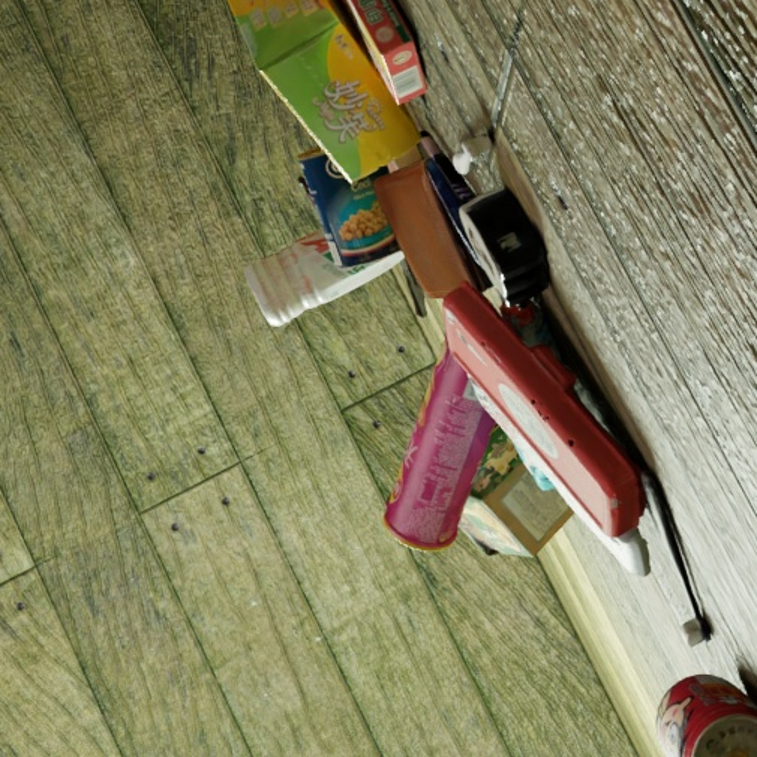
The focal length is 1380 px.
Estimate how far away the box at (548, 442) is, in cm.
95.2
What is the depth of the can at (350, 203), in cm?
123.8
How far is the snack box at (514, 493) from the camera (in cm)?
131.3
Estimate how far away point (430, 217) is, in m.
1.153
